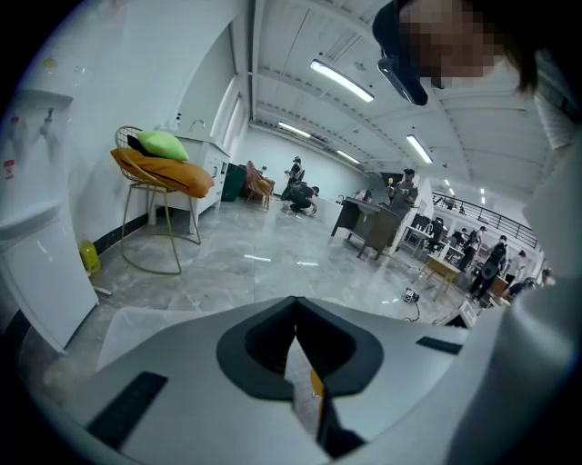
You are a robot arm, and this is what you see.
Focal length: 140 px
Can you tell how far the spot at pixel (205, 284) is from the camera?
Roughly 61.8 centimeters.

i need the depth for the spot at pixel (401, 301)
Roughly 100.9 centimeters.

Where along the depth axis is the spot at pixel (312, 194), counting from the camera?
Roughly 328.2 centimeters.

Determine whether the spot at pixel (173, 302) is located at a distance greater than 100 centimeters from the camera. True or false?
False.

